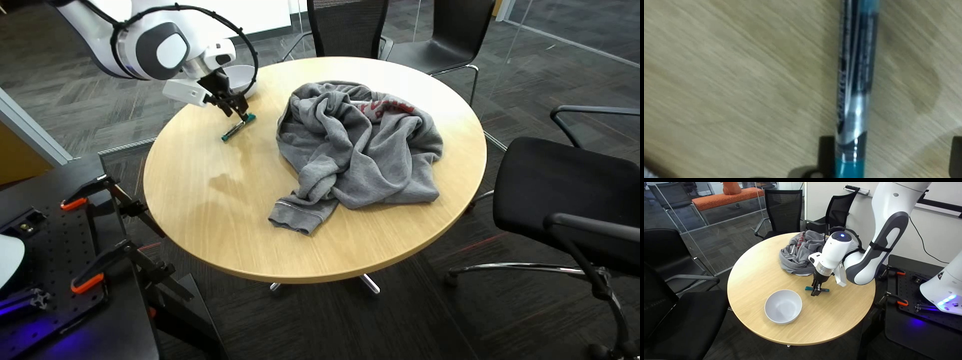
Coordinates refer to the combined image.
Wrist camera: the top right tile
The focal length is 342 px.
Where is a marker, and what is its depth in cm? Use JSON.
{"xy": [855, 66], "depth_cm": 13.9}
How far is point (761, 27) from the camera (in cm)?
14.9
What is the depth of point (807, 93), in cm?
16.8
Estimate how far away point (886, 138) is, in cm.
18.6
